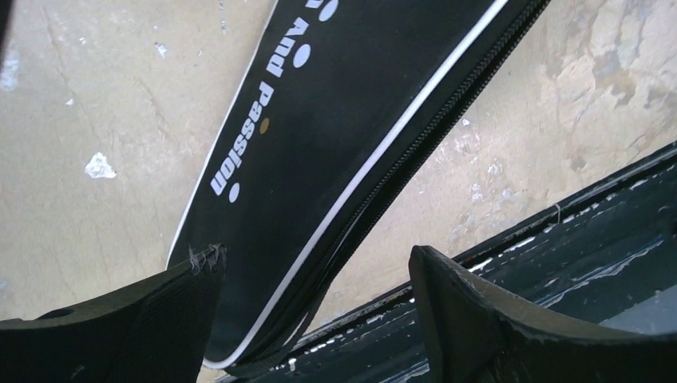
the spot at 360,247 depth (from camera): 0.263 m
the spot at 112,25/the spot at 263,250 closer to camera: the spot at 263,250
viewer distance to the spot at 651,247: 0.300 m
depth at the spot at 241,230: 0.174 m
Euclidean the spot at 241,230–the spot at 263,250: 0.022 m
